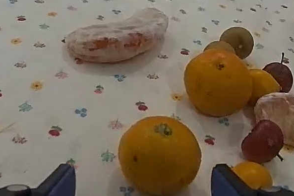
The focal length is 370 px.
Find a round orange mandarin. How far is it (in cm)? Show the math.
Location: (160, 155)
Edge pixels: (130, 127), (188, 185)
Apparent size = √((188 − 130)² + (185 − 127)²) = 82 px
Physical size ≈ 3.9 cm
Depth = focal length × physical size ÷ apparent size = 370 × 3.9 ÷ 82 = 17.6 cm
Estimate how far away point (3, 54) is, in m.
0.24
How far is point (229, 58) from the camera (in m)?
0.22
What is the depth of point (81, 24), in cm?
28.6
